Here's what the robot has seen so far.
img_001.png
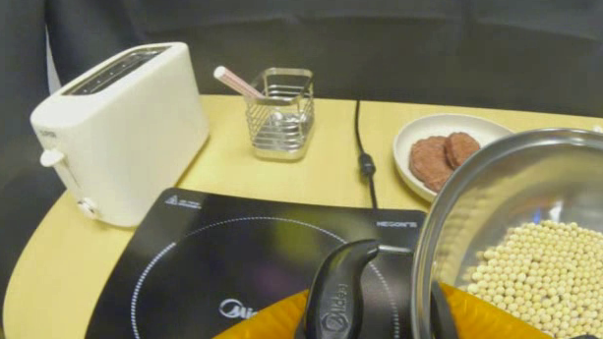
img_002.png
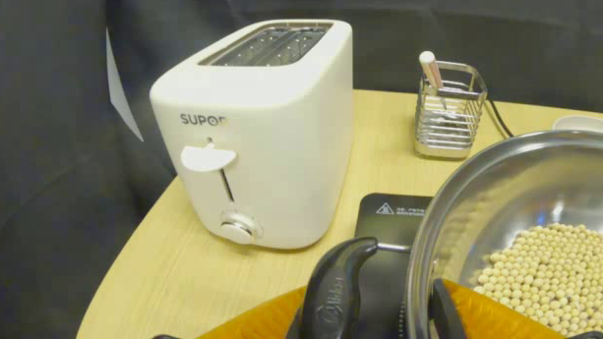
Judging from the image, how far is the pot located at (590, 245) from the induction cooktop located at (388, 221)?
17.2 cm
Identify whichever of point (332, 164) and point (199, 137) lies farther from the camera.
Point (332, 164)
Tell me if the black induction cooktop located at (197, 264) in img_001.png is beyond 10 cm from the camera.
Yes
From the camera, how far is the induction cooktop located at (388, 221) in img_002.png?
24.6 cm
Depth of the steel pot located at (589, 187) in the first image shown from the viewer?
17.8 cm
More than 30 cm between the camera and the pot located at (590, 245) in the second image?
No
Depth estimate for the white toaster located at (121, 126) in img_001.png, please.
30.2 cm
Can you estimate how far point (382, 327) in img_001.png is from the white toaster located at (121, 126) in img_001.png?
31.9 cm
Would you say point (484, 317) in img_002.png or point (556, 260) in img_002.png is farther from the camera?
Point (556, 260) in img_002.png
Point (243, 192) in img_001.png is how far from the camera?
41.1 cm
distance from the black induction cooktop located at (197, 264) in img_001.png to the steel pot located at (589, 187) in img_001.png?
33.9 cm
